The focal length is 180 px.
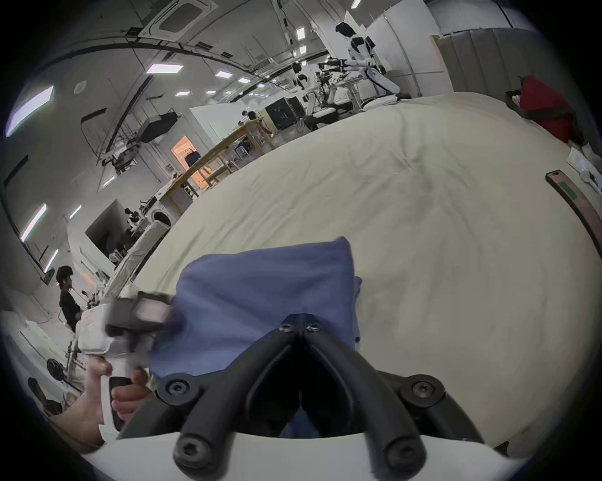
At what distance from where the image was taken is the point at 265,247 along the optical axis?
0.26m

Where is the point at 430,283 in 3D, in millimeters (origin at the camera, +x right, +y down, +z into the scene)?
(106, 35, 118)

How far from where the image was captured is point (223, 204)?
0.59m

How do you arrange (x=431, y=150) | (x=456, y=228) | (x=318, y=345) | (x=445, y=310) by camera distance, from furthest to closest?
(x=431, y=150) > (x=456, y=228) > (x=445, y=310) > (x=318, y=345)

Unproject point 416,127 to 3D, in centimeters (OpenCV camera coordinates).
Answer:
(29.4, -28.9, 32.9)

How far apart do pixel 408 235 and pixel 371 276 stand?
5.8cm

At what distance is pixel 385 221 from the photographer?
18.7 centimetres

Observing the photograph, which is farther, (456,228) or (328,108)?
(328,108)

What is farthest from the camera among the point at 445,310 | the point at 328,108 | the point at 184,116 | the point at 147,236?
the point at 184,116

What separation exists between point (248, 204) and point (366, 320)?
0.40m

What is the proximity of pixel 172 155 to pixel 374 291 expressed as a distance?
874.6cm

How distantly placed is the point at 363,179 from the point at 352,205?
0.222 feet

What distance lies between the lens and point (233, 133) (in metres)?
1.50

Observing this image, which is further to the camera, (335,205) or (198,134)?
(198,134)

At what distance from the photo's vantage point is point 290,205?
31.7 centimetres

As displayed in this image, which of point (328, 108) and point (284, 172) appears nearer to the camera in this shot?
point (284, 172)

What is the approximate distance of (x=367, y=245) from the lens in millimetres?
177

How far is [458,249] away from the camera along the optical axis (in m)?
0.12

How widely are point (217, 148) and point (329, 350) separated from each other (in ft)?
6.74

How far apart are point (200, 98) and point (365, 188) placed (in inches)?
350.30

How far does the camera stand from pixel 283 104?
606.2 centimetres

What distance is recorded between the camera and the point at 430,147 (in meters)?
0.24

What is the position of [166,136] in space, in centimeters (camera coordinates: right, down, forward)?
(-560.4, -434.6, 516.5)
